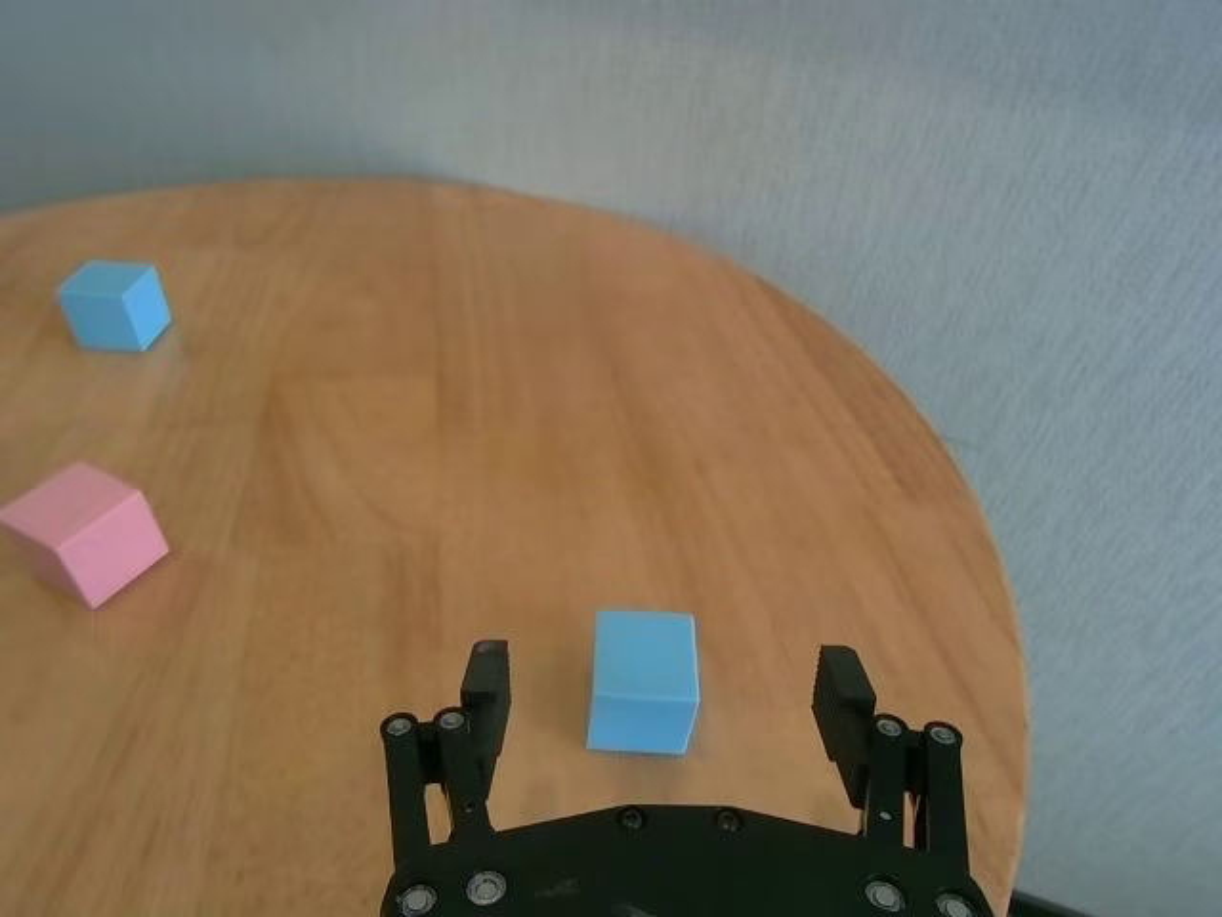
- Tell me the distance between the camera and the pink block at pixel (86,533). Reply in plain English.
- Relative to the camera, the pink block at pixel (86,533) sits at a depth of 23.2 cm.
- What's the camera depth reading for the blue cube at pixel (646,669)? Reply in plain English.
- From the lens, the blue cube at pixel (646,669) is about 21.2 cm away.
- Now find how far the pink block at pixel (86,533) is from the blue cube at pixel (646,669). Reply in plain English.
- Going straight from the blue cube at pixel (646,669) to the pink block at pixel (86,533) covers 17.8 cm.
